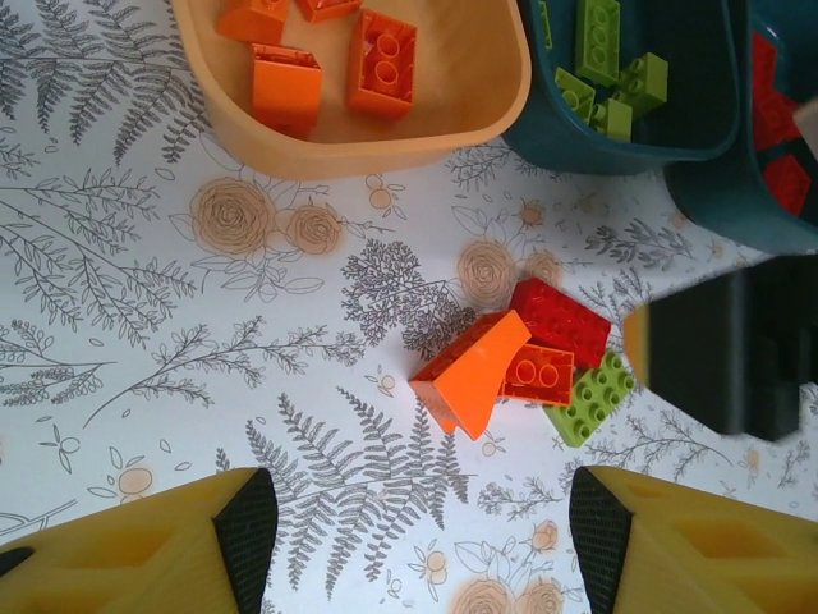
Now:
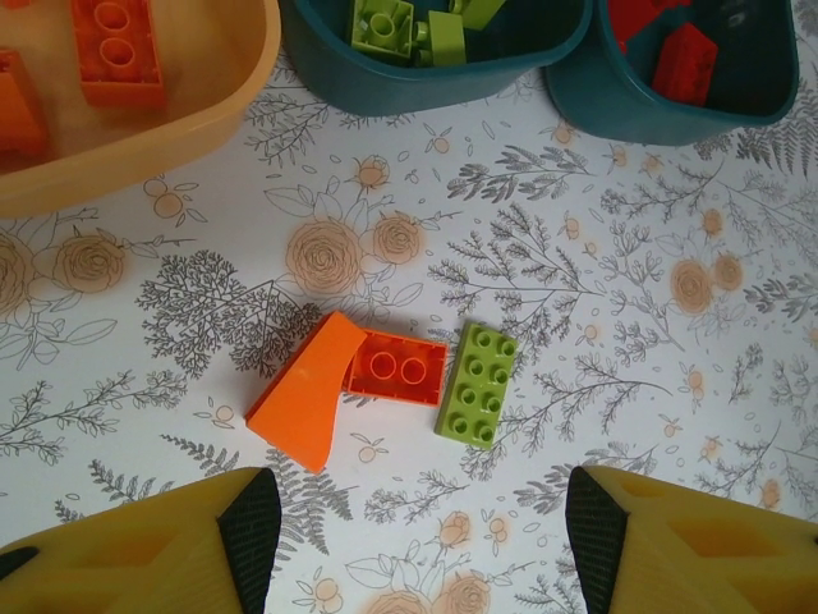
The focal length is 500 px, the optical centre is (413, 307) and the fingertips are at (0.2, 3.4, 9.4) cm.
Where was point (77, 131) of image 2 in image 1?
[331, 124]
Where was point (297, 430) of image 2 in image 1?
[468, 399]
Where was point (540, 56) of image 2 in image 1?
[688, 153]
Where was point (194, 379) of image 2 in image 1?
[371, 346]
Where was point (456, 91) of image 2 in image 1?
[614, 163]
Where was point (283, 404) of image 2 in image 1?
[462, 374]
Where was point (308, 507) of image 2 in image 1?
[436, 482]
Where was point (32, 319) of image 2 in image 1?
[264, 262]
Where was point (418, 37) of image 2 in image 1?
[596, 116]
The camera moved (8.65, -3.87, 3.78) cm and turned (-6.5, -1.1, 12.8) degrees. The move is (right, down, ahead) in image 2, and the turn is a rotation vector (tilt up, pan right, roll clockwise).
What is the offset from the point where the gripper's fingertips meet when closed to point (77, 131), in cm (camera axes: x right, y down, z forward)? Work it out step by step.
Match in image 1: (331, 124)
Lens distortion: small
Corrected for the turn = (331, 124) rotated by (6.5, 1.1, -12.8) degrees = (290, 81)
Disparity in x = 290 − 77 = 213 px
Pixels from centre = 290 − 413 = -123 px
Depth = (focal length × move right − pixels from centre × move ahead) ÷ disparity = (500 × 8.65 − (-123) × 3.78) ÷ 213 = (4325 − (-464.94)) ÷ 213 = 4789.94 ÷ 213 = 22.5 cm
Right of the camera ≈ -15.4 cm
Down from the camera ≈ -8.0 cm
Offset = (right, down, depth) − fingertips = (-15.4, -8.0, 22.5) − (0.2, 3.4, 9.4) = (-15.6, -11.4, 13.1) cm
Between the fingers? no
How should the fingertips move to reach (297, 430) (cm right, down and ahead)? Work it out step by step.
Match in image 1: (468, 399)
Lens distortion: small
Corrected for the turn = (468, 399) rotated by (6.5, 1.1, -12.8) degrees = (489, 327)
Disparity in x = 489 − 297 = 192 px
Pixels from centre = 489 − 413 = 76 px
Depth = (focal length × move right − pixels from centre × move ahead) ÷ disparity = (500 × 8.65 − 76 × 3.78) ÷ 192 = (4325 − 287.28) ÷ 192 = 4037.72 ÷ 192 = 21.0 cm
Right of the camera = (x − centre x) × depth ÷ focal length = (297 − 413) × 21.0 ÷ 500 = -4.9 cm
Down from the camera = (y − centre y) × depth ÷ focal length = (430 − 307) × 21.0 ÷ 500 = 5.2 cm
Offset = (right, down, depth) − fingertips = (-4.9, 5.2, 21.0) − (0.2, 3.4, 9.4) = (-5.1, 1.8, 11.6) cm
Between the fingers? no
